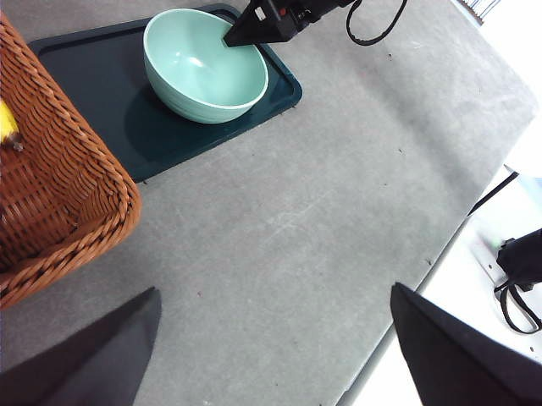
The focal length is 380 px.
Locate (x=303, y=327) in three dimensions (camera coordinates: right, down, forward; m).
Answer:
(0.024, 0.114, 0.352)

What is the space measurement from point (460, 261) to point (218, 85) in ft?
1.190

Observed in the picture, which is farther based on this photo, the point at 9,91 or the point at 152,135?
the point at 152,135

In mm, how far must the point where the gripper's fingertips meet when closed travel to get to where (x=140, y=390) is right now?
208

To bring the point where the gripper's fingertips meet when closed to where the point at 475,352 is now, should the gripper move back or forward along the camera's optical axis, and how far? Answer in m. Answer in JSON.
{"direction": "back", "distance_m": 0.042}

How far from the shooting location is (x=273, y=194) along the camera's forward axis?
0.404 m

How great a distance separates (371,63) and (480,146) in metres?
0.227

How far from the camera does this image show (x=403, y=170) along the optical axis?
1.699 ft

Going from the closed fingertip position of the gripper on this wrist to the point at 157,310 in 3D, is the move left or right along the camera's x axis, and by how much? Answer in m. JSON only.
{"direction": "left", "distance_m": 0.039}

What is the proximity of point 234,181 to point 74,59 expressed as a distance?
0.619 feet

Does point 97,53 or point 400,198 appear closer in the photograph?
point 97,53

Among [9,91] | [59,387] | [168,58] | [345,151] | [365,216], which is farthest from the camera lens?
[345,151]

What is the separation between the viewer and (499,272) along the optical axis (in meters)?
0.509

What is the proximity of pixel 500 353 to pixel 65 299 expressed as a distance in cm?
28.4

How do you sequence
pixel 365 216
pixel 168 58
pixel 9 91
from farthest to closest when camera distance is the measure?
pixel 365 216 > pixel 168 58 > pixel 9 91

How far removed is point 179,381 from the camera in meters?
0.288

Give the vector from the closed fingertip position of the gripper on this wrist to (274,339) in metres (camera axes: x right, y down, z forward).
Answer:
(-0.003, 0.089, 0.212)

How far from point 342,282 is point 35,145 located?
29.6 cm

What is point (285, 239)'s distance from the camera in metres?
0.385

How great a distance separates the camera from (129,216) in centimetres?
26.3

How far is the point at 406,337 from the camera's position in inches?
4.29

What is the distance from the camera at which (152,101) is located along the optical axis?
1.269 ft

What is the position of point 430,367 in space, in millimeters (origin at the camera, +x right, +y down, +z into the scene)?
(38, 41, 96)

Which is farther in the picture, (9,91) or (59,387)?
(9,91)

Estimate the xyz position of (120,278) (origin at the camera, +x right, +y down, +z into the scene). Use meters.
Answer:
(-0.122, 0.059, 0.302)

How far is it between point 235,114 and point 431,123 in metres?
0.362

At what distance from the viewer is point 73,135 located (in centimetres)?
27.3
